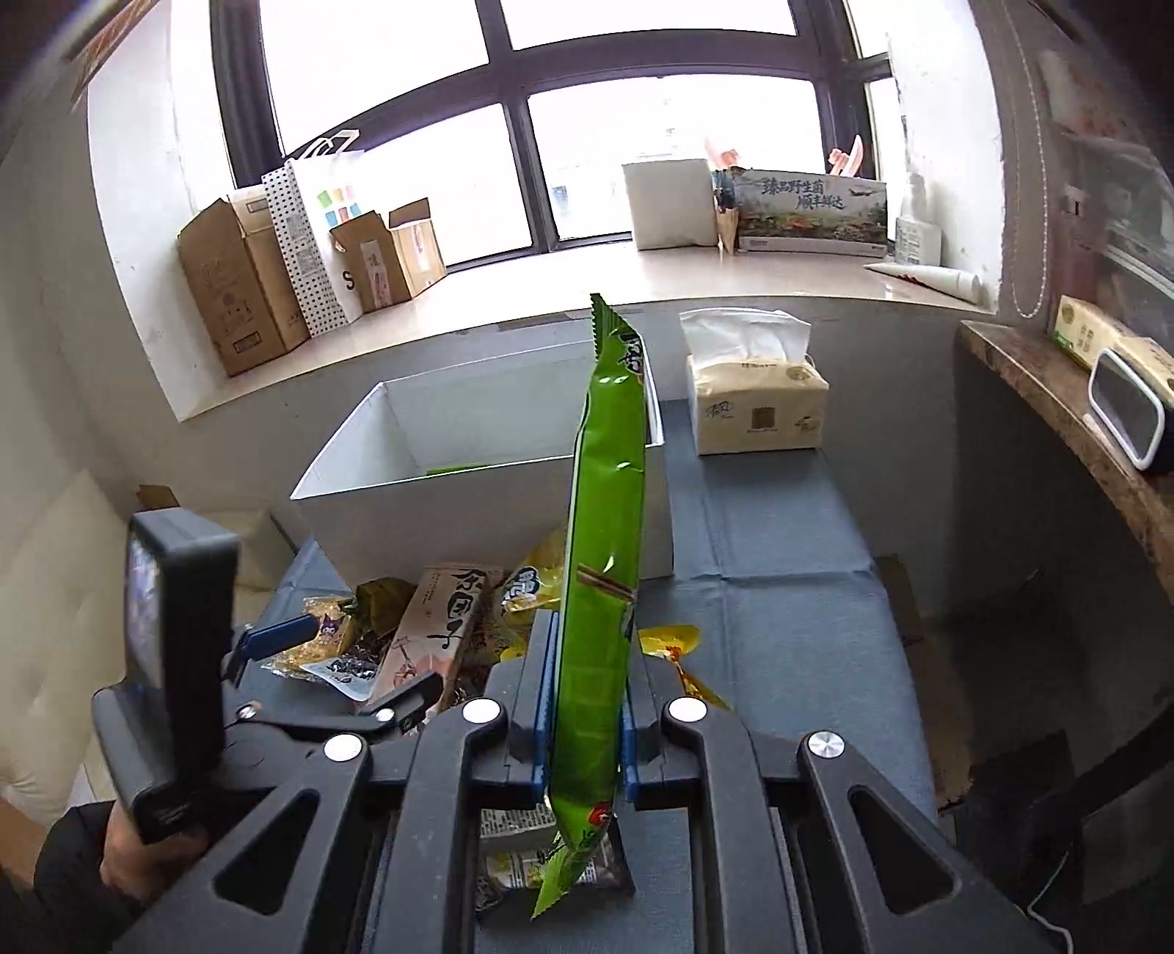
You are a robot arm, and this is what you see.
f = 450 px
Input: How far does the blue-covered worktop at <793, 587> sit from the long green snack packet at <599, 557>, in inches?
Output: 10.8 in
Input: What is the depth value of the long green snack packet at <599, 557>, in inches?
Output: 3.4 in
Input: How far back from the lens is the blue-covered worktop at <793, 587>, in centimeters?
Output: 30.7 cm
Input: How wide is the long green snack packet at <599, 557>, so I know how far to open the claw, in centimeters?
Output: 1.4 cm
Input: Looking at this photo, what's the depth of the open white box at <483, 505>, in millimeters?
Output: 300 mm
